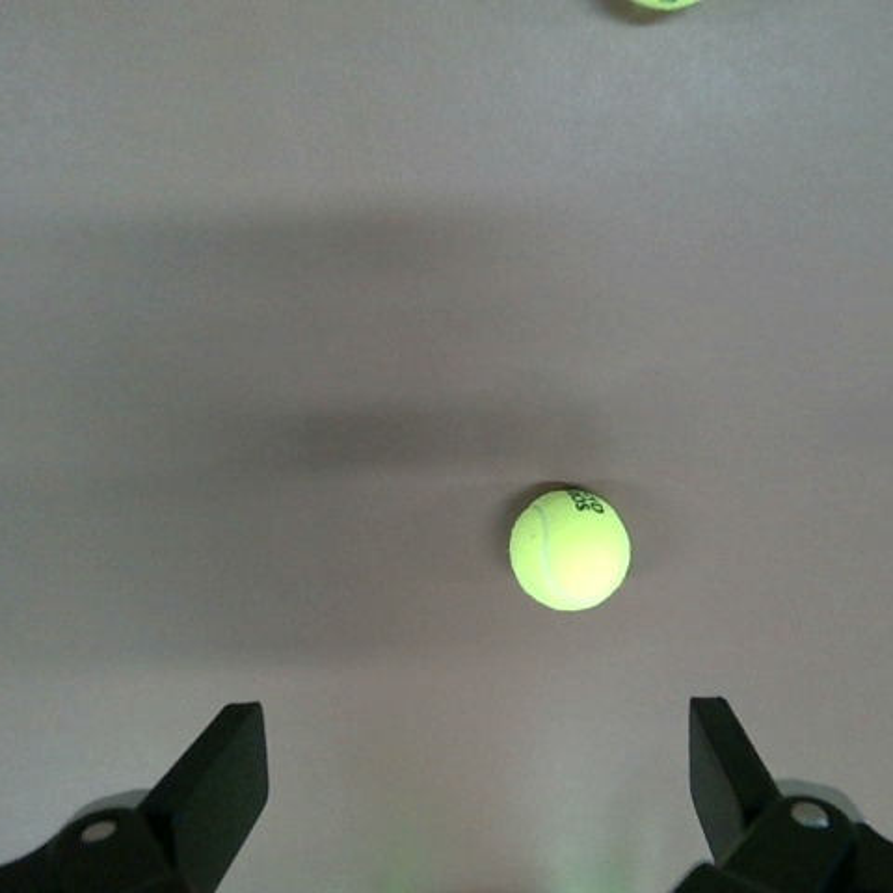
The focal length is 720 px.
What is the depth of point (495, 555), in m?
0.445
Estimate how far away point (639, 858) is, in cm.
55.2
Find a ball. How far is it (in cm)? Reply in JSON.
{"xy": [572, 547], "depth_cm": 38.2}
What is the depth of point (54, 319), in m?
0.384
